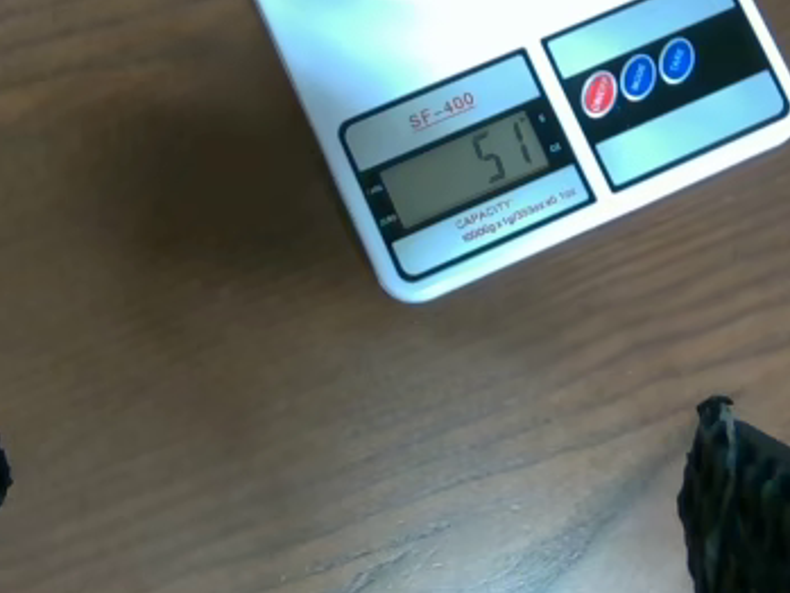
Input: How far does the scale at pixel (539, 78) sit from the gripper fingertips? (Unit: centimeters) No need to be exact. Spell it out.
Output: seventeen centimetres
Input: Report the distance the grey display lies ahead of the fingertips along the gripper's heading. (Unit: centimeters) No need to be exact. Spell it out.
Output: fifteen centimetres
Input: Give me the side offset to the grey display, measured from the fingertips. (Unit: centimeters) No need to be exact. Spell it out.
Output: right: five centimetres
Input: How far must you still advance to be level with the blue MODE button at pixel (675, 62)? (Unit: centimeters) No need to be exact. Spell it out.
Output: sixteen centimetres
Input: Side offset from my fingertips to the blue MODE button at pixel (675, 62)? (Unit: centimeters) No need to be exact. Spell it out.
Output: right: eleven centimetres
